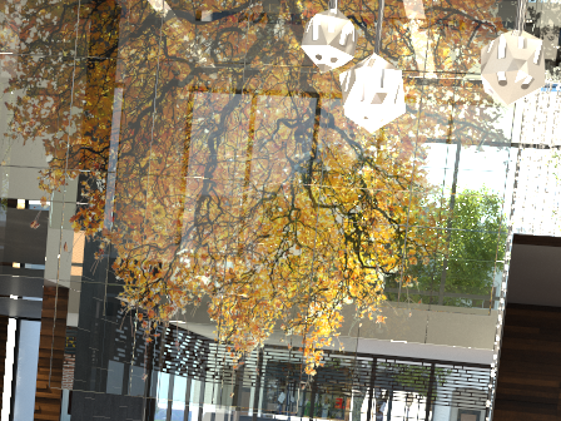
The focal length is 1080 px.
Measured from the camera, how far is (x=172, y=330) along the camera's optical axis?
5.69m

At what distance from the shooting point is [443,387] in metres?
6.25

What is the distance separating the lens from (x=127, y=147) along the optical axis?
5936 mm

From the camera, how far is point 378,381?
633 cm

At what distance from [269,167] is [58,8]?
1401 mm

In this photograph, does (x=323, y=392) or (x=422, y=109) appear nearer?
(x=422, y=109)

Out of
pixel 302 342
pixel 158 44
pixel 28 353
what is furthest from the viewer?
pixel 28 353

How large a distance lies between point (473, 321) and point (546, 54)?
1.50 metres

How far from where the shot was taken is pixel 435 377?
6270 mm

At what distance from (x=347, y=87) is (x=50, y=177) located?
550 cm

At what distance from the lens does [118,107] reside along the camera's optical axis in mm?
5988

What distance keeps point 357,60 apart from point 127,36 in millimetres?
1201

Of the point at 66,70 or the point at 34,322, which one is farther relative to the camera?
the point at 34,322

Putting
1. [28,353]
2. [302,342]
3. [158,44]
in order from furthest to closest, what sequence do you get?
[28,353]
[158,44]
[302,342]

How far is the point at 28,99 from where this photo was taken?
6102 mm

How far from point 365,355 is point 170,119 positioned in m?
1.70

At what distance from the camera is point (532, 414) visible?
892 cm

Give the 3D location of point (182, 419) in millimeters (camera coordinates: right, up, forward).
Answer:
(-602, -1224, 6527)

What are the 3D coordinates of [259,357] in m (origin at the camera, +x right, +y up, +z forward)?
(-0.11, -0.73, 5.56)

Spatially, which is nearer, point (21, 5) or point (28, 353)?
point (21, 5)

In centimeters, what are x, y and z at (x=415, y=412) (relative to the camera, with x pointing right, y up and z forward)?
(78, -114, 625)

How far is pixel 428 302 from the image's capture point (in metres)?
5.45

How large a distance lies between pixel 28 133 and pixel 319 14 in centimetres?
548
